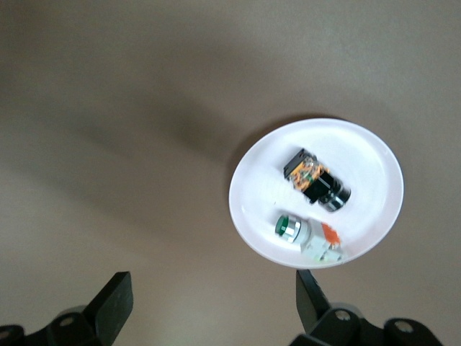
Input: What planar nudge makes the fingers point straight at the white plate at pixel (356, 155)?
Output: Right by 0.140 m, up by 0.064 m
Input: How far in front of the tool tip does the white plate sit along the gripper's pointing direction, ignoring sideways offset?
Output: 0.129 m
